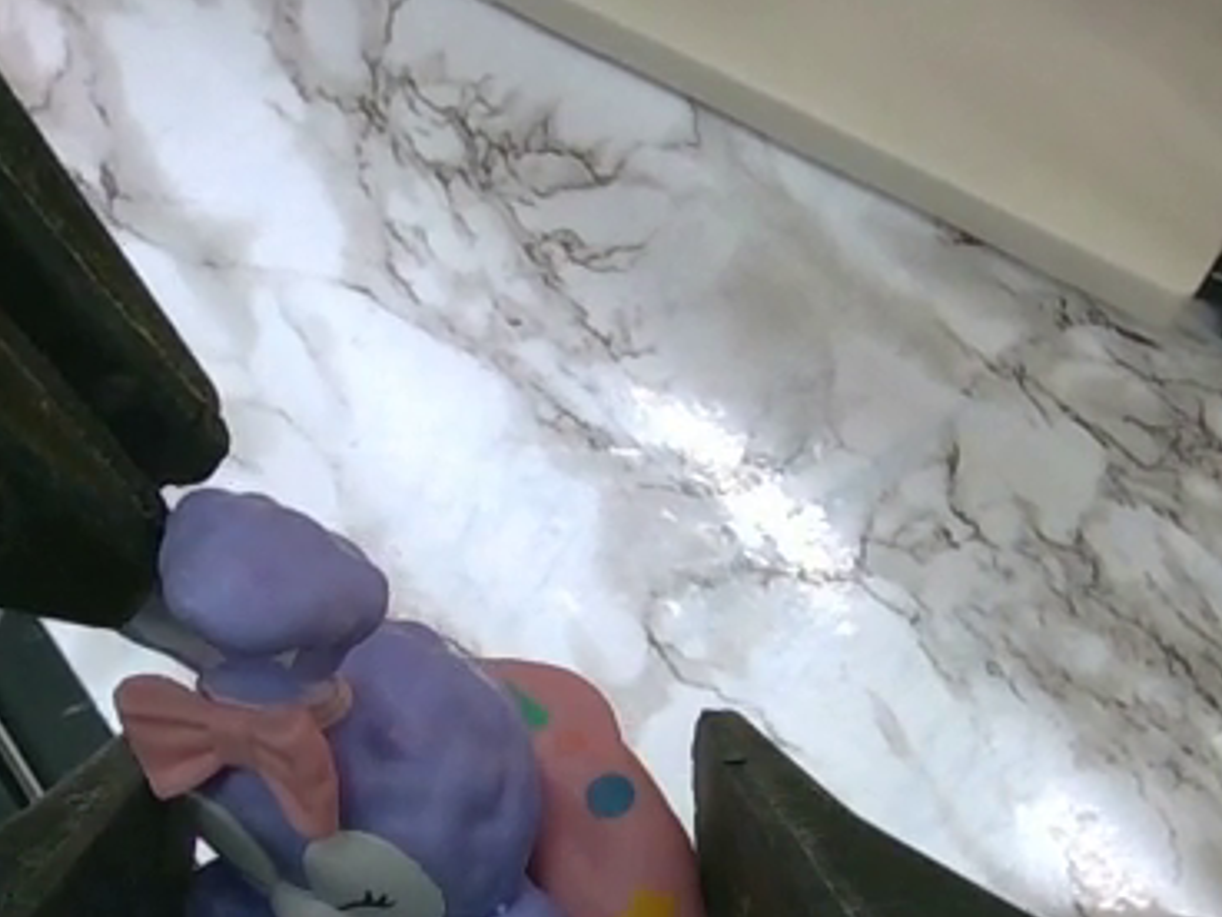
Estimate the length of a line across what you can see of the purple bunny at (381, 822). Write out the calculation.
Actual size ~ 3.2 cm
Edge pixels: (215, 860), (539, 788)
Size in pixels = sqrt((539 - 215)**2 + (860 - 788)**2) = 332 px
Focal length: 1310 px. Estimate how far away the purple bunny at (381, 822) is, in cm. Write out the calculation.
Distance = focal length * actual size / size in pixels = 1310 * 3.2 / 332 = 12.6 cm
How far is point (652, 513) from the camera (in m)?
0.376
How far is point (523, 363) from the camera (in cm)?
39.1
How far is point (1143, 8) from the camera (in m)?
0.341
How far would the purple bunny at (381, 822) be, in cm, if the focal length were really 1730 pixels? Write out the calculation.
Distance = focal length * actual size / size in pixels = 1730 * 3.2 / 332 = 16.7 cm
